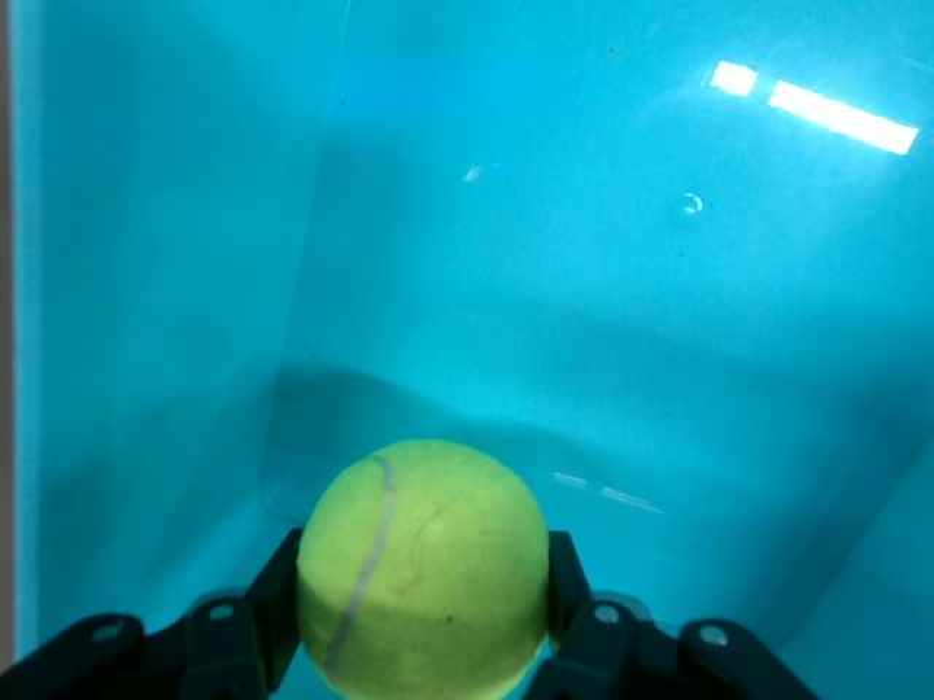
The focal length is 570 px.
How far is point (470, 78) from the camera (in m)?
0.160
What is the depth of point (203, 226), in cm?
12.4
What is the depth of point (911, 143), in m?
0.160
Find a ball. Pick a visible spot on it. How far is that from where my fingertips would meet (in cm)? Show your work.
Where the fingertips would meet: at (433, 557), depth: about 16.4 cm
Ball: at (423, 586), depth: about 12.4 cm
Forward = object depth - fingertip depth = 12.4 - 16.4 = -4.0 cm
Right of the fingertips: about 0.0 cm
Down from the fingertips: about -0.8 cm
Straight-line distance = sqrt(forward^2 + right^2 + down^2) = sqrt((-4.0)^2 + 0.0^2 + (-0.8)^2) = 4.1 cm
